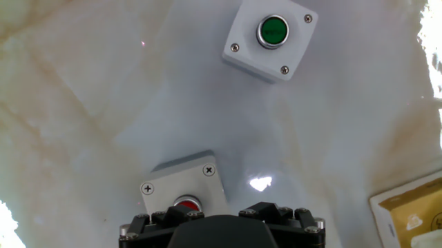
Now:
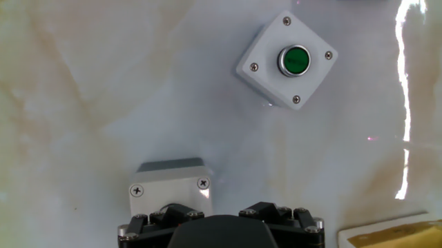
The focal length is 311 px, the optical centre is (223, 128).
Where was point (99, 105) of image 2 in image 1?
[105, 118]
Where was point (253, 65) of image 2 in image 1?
[234, 45]
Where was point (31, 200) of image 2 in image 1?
[63, 218]
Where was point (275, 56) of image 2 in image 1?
[253, 32]
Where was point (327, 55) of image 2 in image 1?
[306, 19]
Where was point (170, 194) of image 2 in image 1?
[179, 187]
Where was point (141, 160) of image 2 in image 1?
[155, 162]
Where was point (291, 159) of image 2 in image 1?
[301, 133]
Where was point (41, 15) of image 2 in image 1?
[38, 47]
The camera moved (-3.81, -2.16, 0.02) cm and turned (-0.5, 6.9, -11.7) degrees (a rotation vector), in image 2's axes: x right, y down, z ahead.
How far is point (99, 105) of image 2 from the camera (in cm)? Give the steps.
Match in image 1: (105, 118)
Lens distortion: small
Corrected for the turn = (105, 118) rotated by (0.5, -6.9, 11.7) degrees = (65, 86)
Shift in x = 65 − 99 = -34 px
Pixels from centre = 65 − 223 = -158 px
Depth = (focal length × move right − pixels from centre × move ahead) / shift = (311 × (-3.81) − (-158) × 0.02) / (-34) = (-1184.91 − (-3.16)) / (-34) = -1181.75 / (-34) = 34.8 cm
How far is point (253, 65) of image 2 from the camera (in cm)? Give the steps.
Match in image 1: (234, 45)
Lens distortion: small
Corrected for the turn = (234, 45) rotated by (0.5, -6.9, 11.7) degrees = (214, 42)
Shift in x = 214 − 253 = -39 px
Pixels from centre = 214 − 223 = -9 px
Depth = (focal length × move right − pixels from centre × move ahead) / shift = (311 × (-3.81) − (-9) × 0.02) / (-39) = (-1184.91 − (-0.18)) / (-39) = -1184.73 / (-39) = 30.4 cm
